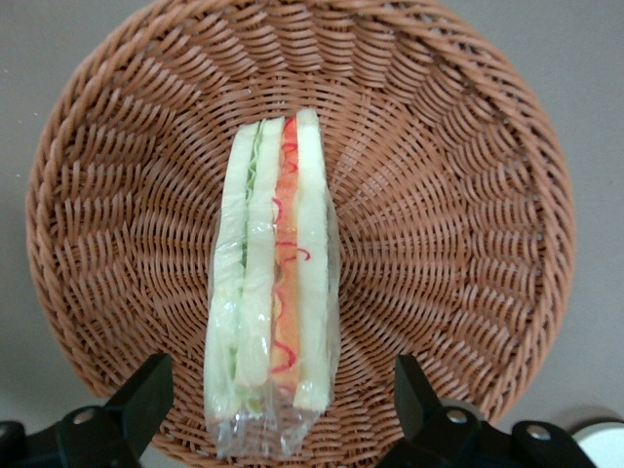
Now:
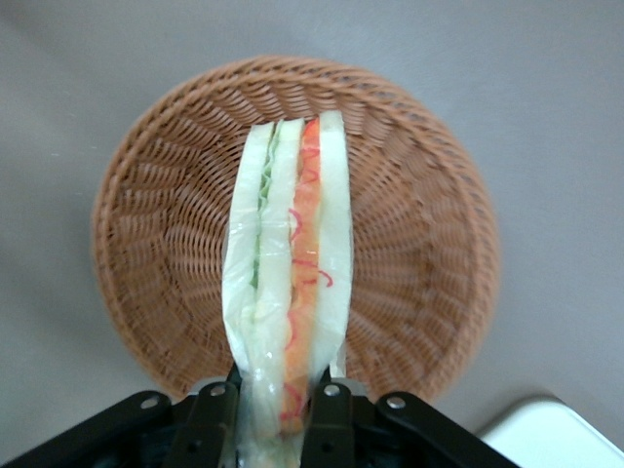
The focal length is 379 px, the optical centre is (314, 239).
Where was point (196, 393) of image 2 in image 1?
on the gripper
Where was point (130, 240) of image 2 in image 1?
[80, 231]
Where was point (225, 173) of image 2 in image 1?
[207, 141]
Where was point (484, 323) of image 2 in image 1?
[551, 326]
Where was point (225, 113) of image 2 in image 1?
[207, 58]
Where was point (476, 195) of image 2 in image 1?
[545, 156]
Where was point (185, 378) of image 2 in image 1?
hidden
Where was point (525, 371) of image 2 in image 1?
[579, 384]
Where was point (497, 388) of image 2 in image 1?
[545, 406]
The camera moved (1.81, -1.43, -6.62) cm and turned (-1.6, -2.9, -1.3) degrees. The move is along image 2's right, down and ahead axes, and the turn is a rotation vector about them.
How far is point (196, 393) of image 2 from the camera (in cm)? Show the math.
Match in image 1: it moves with the camera, so can't triangulate
Depth by eye ≈ 11.7 cm
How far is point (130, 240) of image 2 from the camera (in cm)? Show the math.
Match in image 1: (80, 231)
Lens distortion: small
With the camera's turn undone = (80, 231) rotated by (1.6, 2.9, 1.3) degrees = (106, 216)
Disparity in x = 106 − 130 = -24 px
Pixels from centre = 106 − 314 = -208 px
Depth = (focal length × move right − pixels from centre × move ahead) / disparity = (379 × 1.81 − (-208) × (-6.62)) / (-24) = (685.99 − 1376.96) / (-24) = -690.97 / (-24) = 28.8 cm
